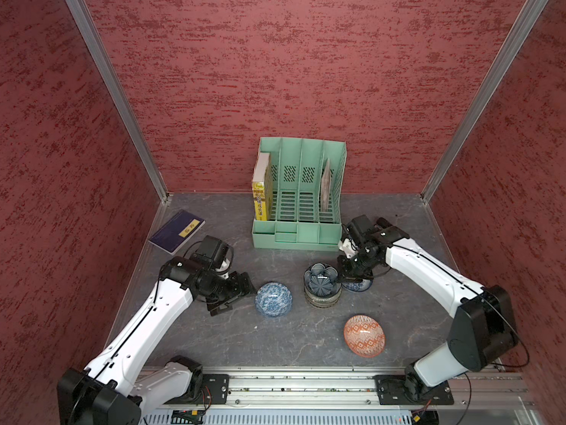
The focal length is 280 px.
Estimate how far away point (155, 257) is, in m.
1.031
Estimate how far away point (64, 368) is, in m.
0.712
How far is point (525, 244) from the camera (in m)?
0.766
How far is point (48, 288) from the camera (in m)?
0.657
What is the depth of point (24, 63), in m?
0.596
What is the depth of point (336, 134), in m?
1.041
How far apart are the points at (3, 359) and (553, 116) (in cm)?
136.0
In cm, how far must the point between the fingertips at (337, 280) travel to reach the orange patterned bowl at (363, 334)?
18.2
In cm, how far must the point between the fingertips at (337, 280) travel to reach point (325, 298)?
6.6
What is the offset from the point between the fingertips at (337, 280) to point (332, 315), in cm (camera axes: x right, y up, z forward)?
-0.7, -12.3, 5.0
